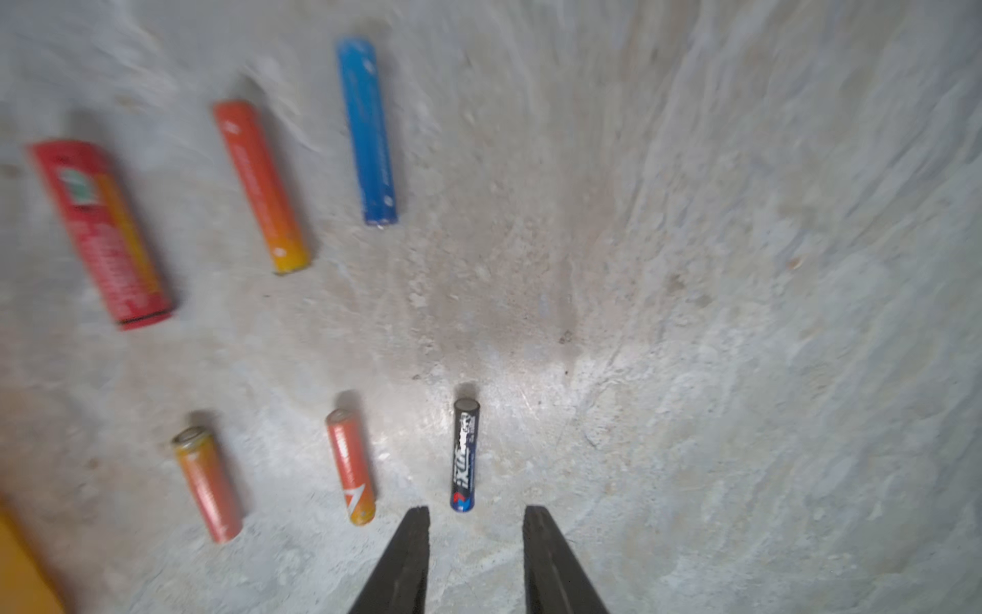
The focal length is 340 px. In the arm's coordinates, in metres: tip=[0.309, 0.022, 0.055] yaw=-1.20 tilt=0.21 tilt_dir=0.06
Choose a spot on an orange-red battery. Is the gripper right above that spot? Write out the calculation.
Orange-red battery: pixel (196, 451)
Going straight down, the gripper lands at: (471, 439)
Offset right in the image ≈ -0.098 m
Offset up in the image ≈ 0.002 m
Image right, in the arm's axes = (cos(yaw), sin(yaw)) = (cos(-1.20), sin(-1.20)) = (0.362, -0.932)
Image up, in the arm's axes = (-sin(yaw), cos(yaw)) = (0.932, 0.362)
Move = offset right × image right + offset up × image up = -0.098 × (0.362, -0.932) + 0.002 × (0.932, 0.362) = (-0.034, 0.092) m
Goal = tip + move = (0.309, 0.022) + (-0.034, 0.092) = (0.275, 0.114) m
Distance to move = √((-0.034)² + 0.092²) = 0.098 m
Lined up (within 0.02 m)? 0.098 ≥ 0.02, so no
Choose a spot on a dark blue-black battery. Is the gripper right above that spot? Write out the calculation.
Dark blue-black battery: pixel (465, 408)
Going straight down, the gripper lands at: (471, 439)
Offset right in the image ≈ -0.003 m
Offset up in the image ≈ 0.012 m
Image right, in the arm's axes = (cos(yaw), sin(yaw)) = (cos(-1.20), sin(-1.20)) = (0.362, -0.932)
Image up, in the arm's axes = (-sin(yaw), cos(yaw)) = (0.932, 0.362)
Move = offset right × image right + offset up × image up = -0.003 × (0.362, -0.932) + 0.012 × (0.932, 0.362) = (0.010, 0.007) m
Goal = tip + move = (0.309, 0.022) + (0.010, 0.007) = (0.319, 0.029) m
Distance to move = √(0.010² + 0.007²) = 0.012 m
Lined up (within 0.02 m)? 0.012 < 0.02, so yes
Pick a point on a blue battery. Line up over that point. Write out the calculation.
Blue battery: pixel (356, 52)
Going straight down, the gripper lands at: (471, 439)
Offset right in the image ≈ -0.032 m
Offset up in the image ≈ 0.114 m
Image right, in the arm's axes = (cos(yaw), sin(yaw)) = (cos(-1.20), sin(-1.20)) = (0.362, -0.932)
Image up, in the arm's axes = (-sin(yaw), cos(yaw)) = (0.932, 0.362)
Move = offset right × image right + offset up × image up = -0.032 × (0.362, -0.932) + 0.114 × (0.932, 0.362) = (0.095, 0.071) m
Goal = tip + move = (0.309, 0.022) + (0.095, 0.071) = (0.404, 0.093) m
Distance to move = √(0.095² + 0.071²) = 0.119 m
Lined up to begin with (within 0.02 m)? 0.119 ≥ 0.02, so no
